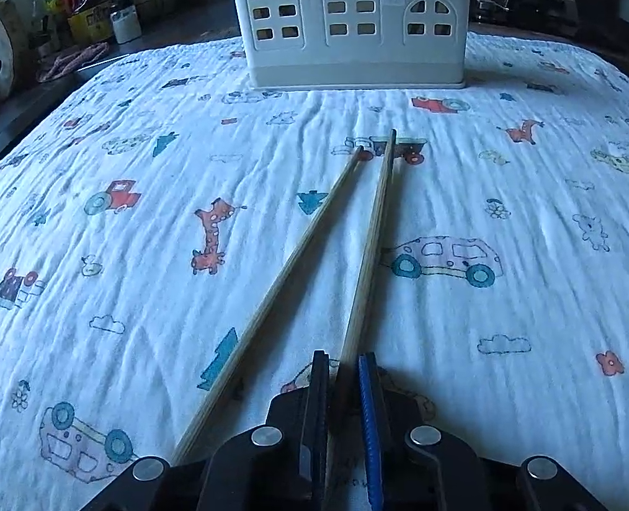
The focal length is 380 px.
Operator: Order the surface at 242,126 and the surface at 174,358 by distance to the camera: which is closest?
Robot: the surface at 174,358
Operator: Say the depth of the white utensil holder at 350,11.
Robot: 251 mm
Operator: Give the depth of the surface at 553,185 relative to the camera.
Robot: 186 mm
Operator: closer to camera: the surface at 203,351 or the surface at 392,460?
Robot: the surface at 392,460
